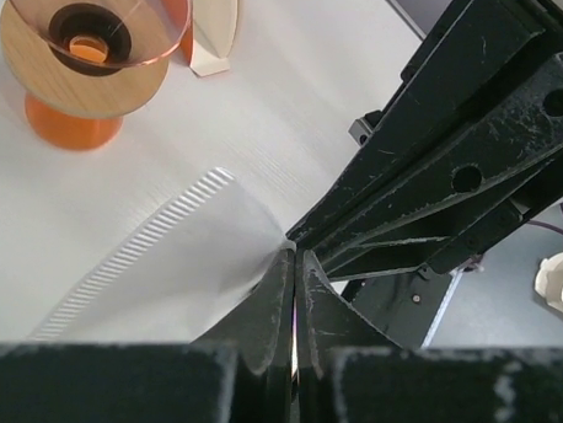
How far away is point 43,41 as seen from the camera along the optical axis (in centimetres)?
34.7

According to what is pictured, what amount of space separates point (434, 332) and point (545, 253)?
0.948 ft

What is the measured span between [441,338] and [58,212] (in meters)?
0.49

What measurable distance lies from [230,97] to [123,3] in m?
0.20

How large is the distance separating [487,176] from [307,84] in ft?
1.67

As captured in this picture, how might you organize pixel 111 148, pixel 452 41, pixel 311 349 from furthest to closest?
pixel 111 148 → pixel 452 41 → pixel 311 349

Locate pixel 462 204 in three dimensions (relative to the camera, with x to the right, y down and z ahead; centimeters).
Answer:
(6.7, -0.2, 17.4)

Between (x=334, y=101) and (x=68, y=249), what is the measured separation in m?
0.38

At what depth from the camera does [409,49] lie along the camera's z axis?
2.415ft

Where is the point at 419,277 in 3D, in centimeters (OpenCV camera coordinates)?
(18.6, 8.8, 64.1)

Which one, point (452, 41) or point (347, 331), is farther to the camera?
point (452, 41)

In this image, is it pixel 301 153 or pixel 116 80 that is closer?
pixel 116 80

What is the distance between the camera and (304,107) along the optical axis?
2.026 ft

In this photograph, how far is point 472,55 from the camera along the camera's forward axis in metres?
0.14

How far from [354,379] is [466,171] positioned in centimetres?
12.8

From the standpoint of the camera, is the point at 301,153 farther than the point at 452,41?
Yes

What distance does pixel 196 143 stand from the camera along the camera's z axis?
0.54 meters

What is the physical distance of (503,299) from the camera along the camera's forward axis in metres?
0.71

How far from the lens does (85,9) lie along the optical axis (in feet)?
1.20

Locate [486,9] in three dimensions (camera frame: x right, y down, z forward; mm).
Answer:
(60, -59, 136)

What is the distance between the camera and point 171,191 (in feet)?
1.69

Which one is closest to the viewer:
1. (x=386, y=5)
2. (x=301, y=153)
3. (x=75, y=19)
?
(x=75, y=19)

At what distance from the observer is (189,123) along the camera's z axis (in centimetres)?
54.0
